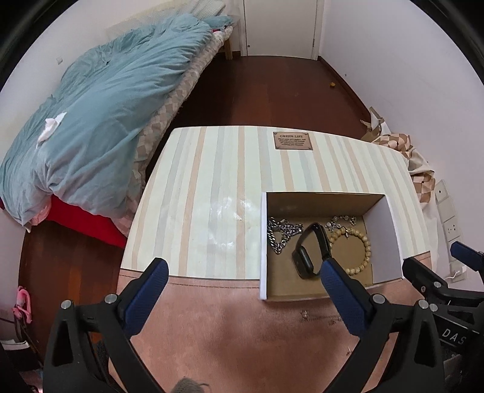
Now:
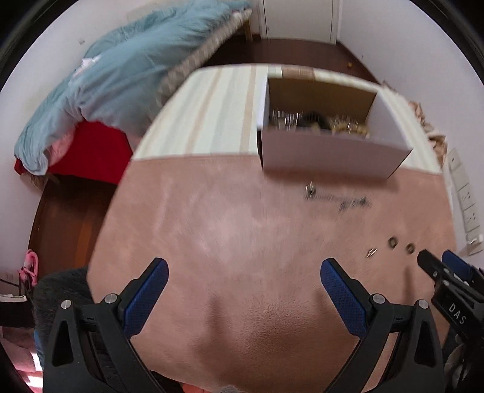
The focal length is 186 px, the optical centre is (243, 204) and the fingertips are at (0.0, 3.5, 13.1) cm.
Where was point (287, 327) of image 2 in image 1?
out of view
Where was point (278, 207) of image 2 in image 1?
[276, 333]
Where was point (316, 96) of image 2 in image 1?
[317, 205]
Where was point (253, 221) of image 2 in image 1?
[255, 346]
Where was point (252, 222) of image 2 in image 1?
[254, 350]
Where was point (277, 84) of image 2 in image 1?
[277, 200]
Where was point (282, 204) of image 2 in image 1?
[280, 330]
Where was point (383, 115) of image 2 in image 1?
[384, 223]
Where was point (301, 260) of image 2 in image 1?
[295, 370]
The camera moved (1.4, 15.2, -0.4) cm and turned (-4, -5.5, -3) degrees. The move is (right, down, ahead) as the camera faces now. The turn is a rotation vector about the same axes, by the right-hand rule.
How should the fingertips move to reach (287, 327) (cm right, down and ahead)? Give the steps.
In image 1: out of view, so can't triangulate
Estimated depth ≈ 15.2 cm
Right of the camera ≈ 4.4 cm
Down from the camera ≈ 12.2 cm
From the fingertips = (right, down, depth) - fingertips = (4.4, 12.2, 15.2) - (0.0, 3.5, 13.1) = (4.4, 8.7, 2.1) cm
Between the fingers? no
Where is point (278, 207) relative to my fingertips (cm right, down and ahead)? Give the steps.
In image 1: (276, 333)
Lens distortion: too large to triangulate
Estimated depth ≈ 20.6 cm
Right of the camera = (x - centre x) · depth / focal length = (278 - 243) · 20.6 / 186 = 3.9 cm
Down from the camera = (y - centre y) · depth / focal length = (207 - 204) · 20.6 / 186 = 0.3 cm
From the fingertips = (right, down, depth) - fingertips = (3.9, 0.3, 20.6) - (0.0, 3.5, 13.1) = (3.9, -3.2, 7.5) cm
Between the fingers? no
